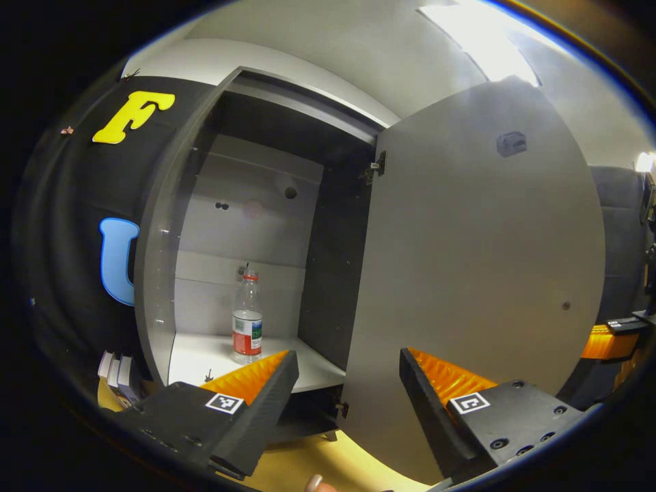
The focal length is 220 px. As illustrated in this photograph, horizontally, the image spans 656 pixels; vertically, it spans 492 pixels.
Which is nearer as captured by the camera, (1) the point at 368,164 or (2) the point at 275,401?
(2) the point at 275,401

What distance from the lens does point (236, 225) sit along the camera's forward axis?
548 mm

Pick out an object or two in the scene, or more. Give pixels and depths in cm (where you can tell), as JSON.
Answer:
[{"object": "grey cabinet", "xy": [254, 205], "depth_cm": 57.2}, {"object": "clear bottle", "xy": [247, 320]}, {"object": "door", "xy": [480, 273], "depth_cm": 20.3}]

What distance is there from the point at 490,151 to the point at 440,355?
31.1 centimetres

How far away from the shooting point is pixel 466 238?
227 mm

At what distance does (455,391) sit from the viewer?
71 mm

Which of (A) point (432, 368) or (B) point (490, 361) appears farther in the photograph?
(B) point (490, 361)

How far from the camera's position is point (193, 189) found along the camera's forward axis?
482mm

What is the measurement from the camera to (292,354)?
13.9cm

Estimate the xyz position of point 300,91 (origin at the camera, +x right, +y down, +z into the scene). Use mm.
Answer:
(-64, -344, 325)

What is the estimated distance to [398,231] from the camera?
0.331 metres

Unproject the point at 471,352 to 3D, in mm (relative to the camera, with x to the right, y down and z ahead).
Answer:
(163, 142, 184)

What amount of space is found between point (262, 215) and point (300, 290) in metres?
0.266

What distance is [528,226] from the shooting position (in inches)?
6.18

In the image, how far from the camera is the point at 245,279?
1.299ft

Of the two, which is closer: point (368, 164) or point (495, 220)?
point (495, 220)

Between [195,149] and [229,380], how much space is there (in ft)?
1.320

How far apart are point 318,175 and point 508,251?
0.596 m
